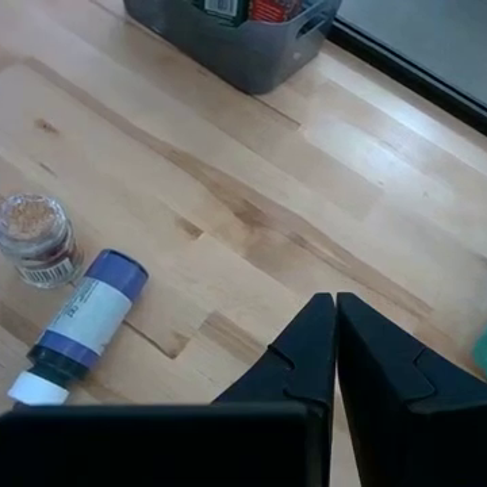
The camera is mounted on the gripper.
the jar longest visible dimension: 63 mm
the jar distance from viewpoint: 245 mm
